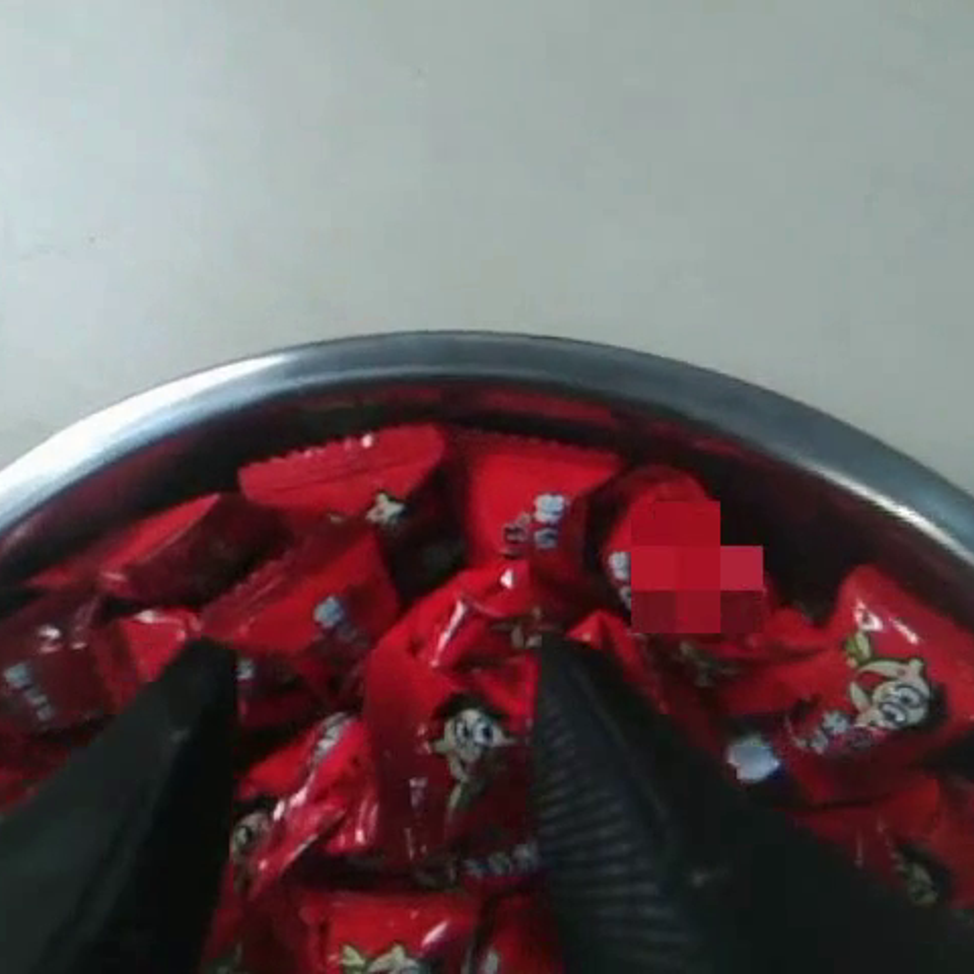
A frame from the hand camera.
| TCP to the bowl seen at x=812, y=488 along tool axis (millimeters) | 24 |
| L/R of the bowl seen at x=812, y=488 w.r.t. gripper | right |
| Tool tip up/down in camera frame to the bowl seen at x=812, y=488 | up |
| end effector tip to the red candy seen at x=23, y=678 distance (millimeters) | 70 |
